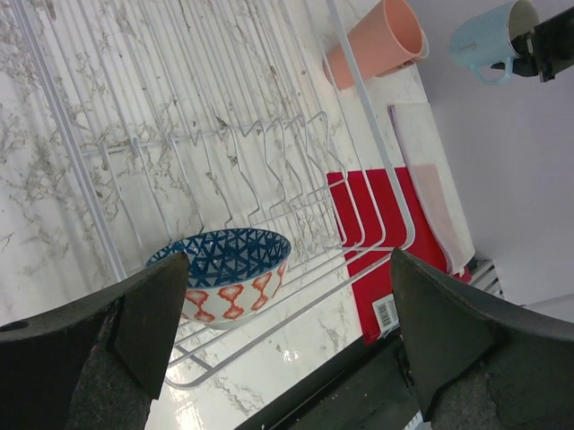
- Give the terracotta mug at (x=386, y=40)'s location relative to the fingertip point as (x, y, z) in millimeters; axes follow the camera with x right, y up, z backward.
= 121, 243, -295
